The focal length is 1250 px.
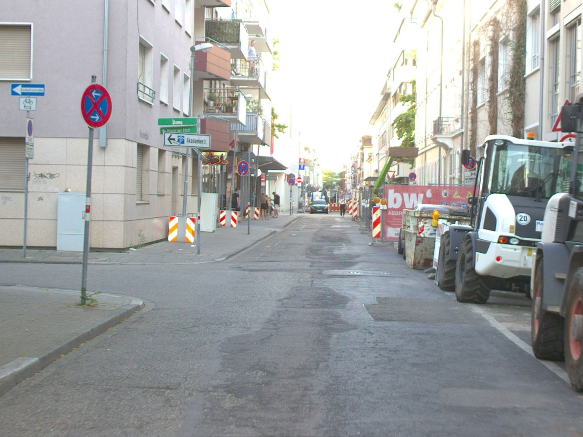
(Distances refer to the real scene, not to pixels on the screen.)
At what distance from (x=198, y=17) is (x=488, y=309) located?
96.2ft

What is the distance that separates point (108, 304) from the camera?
51.5ft

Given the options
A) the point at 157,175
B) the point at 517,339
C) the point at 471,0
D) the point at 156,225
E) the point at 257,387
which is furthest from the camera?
the point at 471,0

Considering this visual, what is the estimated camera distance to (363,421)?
26.5ft

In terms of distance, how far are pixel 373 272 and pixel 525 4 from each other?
75.8ft

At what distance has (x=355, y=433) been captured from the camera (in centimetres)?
764

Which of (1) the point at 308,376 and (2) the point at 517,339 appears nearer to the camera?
(1) the point at 308,376

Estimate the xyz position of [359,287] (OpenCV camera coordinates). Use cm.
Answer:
(104, 106, 1917)

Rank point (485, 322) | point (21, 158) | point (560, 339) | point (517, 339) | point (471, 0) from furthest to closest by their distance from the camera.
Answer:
point (471, 0)
point (21, 158)
point (485, 322)
point (517, 339)
point (560, 339)

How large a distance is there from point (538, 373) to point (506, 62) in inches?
1601

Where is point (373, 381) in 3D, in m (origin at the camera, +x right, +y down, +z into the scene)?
(0.63, 1.26, 9.72)

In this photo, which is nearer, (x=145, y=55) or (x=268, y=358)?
(x=268, y=358)

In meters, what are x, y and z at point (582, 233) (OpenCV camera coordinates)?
(2.74, 0.14, 11.84)

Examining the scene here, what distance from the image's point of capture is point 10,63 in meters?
30.9

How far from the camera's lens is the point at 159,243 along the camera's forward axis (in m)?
31.5

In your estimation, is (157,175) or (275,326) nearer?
(275,326)

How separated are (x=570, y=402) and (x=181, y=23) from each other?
101 ft

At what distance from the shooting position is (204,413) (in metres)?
8.47

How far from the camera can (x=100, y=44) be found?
30.5 meters

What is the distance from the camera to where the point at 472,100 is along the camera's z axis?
64.9 m

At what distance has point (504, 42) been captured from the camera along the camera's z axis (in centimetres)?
4995

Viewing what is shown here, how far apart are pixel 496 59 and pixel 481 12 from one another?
4562 mm

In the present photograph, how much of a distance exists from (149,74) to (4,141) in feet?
13.5
